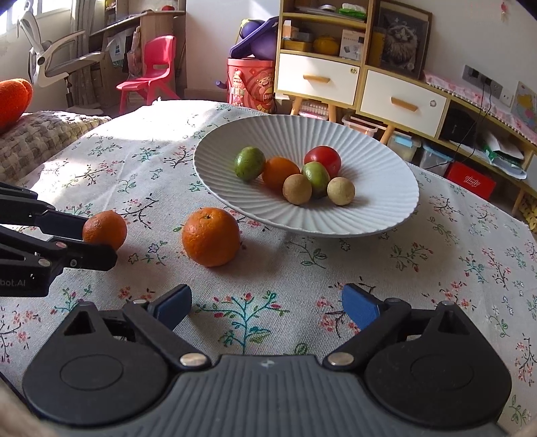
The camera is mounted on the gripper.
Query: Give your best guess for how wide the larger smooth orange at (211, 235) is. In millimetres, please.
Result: Approximately 40 millimeters.
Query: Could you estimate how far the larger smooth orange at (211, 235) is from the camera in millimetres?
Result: Approximately 155 millimeters.
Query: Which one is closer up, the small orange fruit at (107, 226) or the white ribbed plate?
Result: The small orange fruit.
